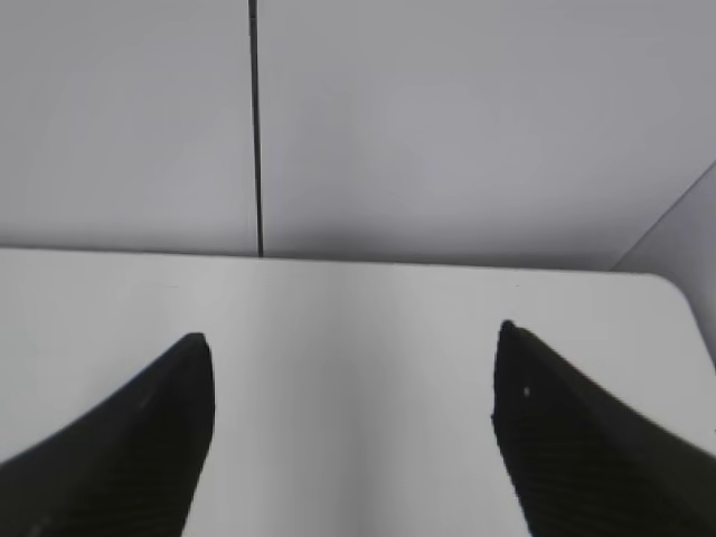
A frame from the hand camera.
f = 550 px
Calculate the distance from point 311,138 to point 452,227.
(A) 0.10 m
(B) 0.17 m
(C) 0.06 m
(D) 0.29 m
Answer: B
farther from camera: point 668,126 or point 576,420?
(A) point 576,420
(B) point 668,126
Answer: B
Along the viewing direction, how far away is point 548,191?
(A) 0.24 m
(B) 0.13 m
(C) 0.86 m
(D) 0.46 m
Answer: D
